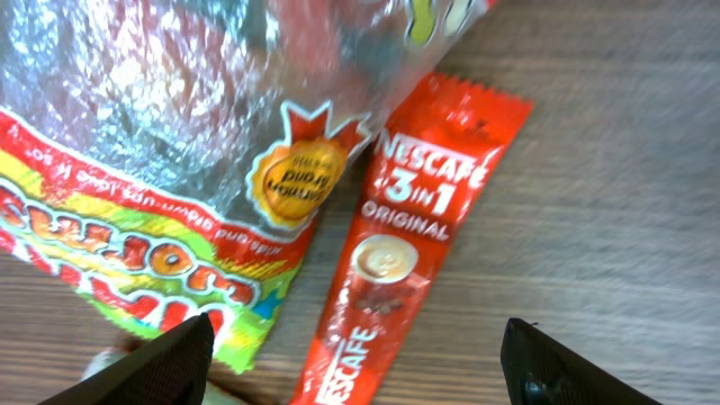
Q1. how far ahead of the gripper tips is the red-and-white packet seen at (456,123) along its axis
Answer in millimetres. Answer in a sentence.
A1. The approach-axis offset between the TCP and the red-and-white packet seen at (456,123) is 23 millimetres.

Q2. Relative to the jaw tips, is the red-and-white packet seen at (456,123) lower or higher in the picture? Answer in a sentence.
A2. The red-and-white packet seen at (456,123) is higher in the picture.

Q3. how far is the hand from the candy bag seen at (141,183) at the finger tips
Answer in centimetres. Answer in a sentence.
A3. From the fingertips, the distance to the candy bag seen at (141,183) comes to 6.2 centimetres.

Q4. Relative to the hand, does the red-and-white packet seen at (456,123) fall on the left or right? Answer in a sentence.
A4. To bring the tool in line with the red-and-white packet seen at (456,123), nudge it right.

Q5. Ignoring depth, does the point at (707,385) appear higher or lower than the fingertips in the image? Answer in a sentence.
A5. The point at (707,385) is lower in the image.

